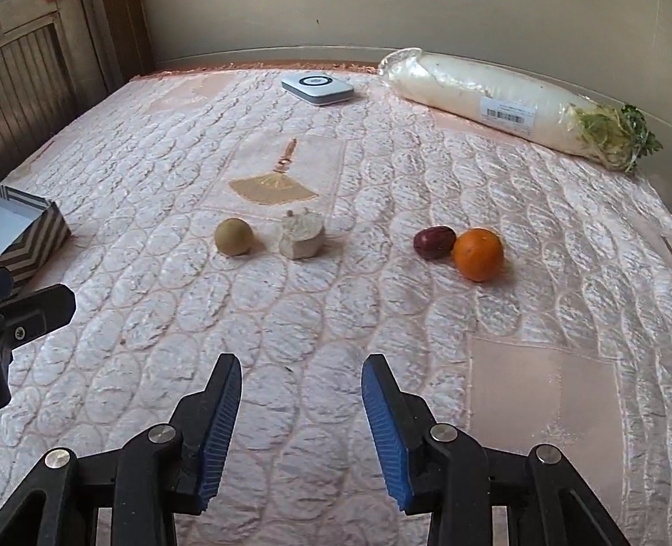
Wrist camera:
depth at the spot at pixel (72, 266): 21.7 cm.
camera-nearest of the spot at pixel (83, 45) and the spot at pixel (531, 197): The spot at pixel (531, 197).
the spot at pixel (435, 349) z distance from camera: 18.0 cm.
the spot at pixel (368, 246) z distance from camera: 23.0 cm.
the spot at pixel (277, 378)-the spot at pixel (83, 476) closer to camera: The spot at pixel (83, 476).
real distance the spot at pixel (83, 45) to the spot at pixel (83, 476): 83.2 cm.
